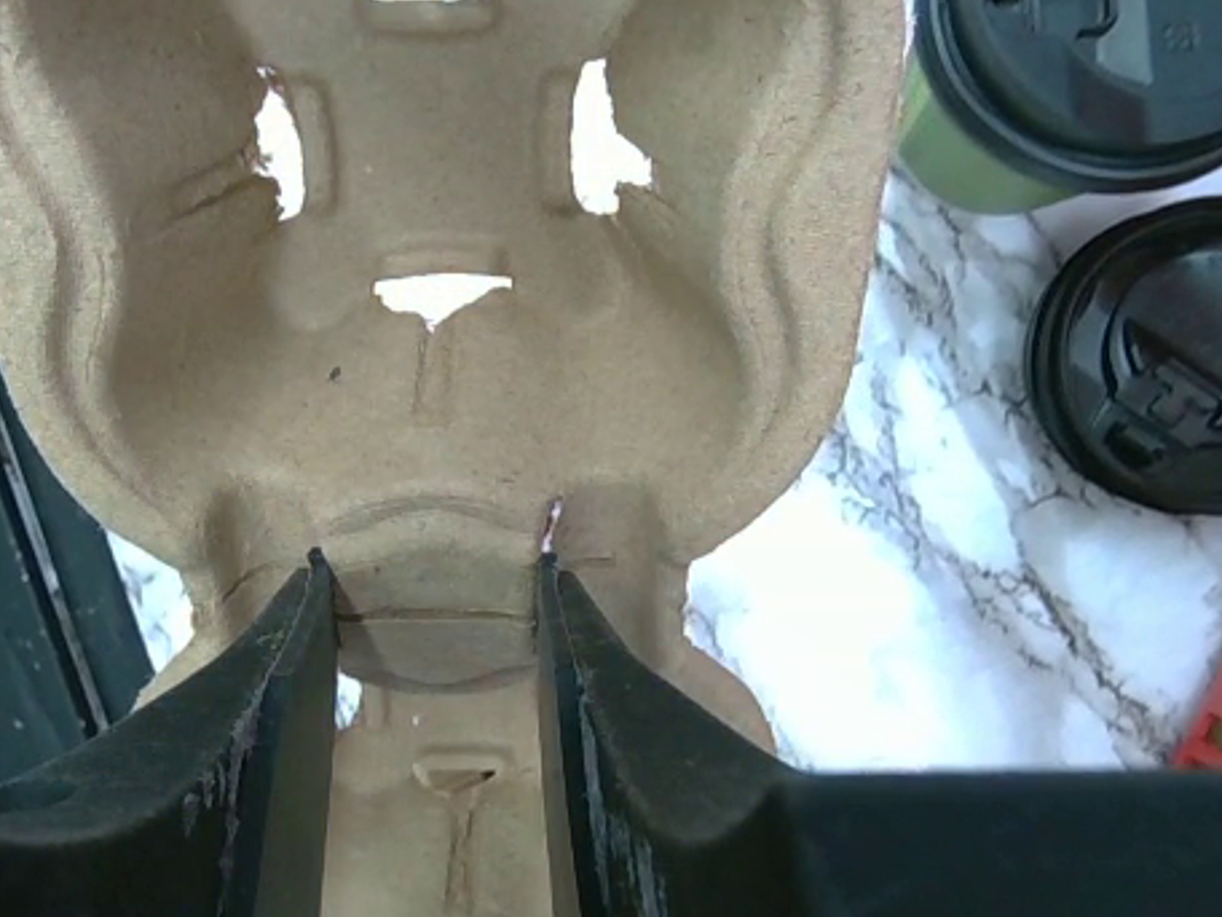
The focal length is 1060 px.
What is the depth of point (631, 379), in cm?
14.9
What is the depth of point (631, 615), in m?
0.15
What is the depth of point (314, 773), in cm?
11.4
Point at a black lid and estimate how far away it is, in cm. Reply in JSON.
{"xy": [1183, 339], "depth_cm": 31.0}
